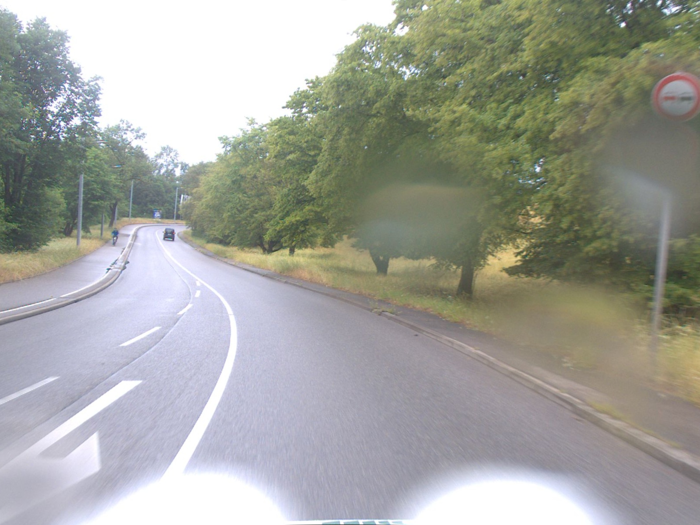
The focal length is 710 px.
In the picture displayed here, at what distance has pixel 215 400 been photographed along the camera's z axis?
755 cm

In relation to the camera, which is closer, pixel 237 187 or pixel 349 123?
pixel 349 123

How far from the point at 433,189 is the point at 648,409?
618 inches

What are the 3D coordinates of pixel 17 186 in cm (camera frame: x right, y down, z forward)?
(-2067, -450, 4361)

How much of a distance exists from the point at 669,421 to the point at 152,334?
32.2 feet

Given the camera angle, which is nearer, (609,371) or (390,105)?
(609,371)

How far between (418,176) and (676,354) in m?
14.6

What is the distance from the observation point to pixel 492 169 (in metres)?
13.8

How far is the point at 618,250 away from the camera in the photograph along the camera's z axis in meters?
12.8

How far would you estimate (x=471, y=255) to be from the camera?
21.5 m

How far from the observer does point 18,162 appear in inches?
1677

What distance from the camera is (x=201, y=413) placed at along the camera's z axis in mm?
6917

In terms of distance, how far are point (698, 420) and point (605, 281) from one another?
20.0 ft

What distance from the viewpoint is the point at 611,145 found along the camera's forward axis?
13.2 m

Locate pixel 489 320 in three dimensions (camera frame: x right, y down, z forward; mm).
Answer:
(2919, 1145, 14803)

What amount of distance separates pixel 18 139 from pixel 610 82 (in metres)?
38.1

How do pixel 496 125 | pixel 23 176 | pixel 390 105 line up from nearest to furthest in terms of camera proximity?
pixel 496 125 < pixel 390 105 < pixel 23 176

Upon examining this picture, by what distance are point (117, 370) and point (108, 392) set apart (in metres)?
1.39

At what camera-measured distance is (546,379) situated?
28.2 feet

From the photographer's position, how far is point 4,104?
3441 centimetres

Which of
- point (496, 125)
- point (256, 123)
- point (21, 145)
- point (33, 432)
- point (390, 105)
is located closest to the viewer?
point (33, 432)

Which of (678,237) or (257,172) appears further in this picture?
(257,172)

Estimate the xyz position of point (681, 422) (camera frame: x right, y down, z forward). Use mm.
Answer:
(2989, 1375, 6411)
